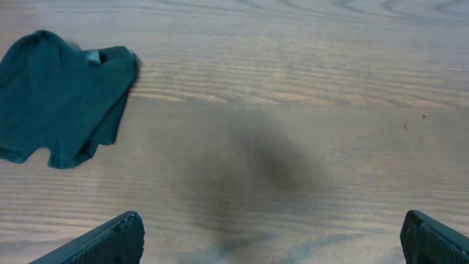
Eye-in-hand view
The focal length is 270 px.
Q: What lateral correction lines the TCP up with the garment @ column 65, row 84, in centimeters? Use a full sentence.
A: To line the gripper up with the garment @ column 65, row 84, it needs to move 27.2 centimeters to the left.
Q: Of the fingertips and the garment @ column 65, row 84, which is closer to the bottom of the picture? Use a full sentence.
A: The fingertips are closer to the bottom edge than the garment @ column 65, row 84.
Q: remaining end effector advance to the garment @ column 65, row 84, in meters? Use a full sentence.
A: The gripper's remaining advance to be level with the garment @ column 65, row 84 is 0.281 meters.
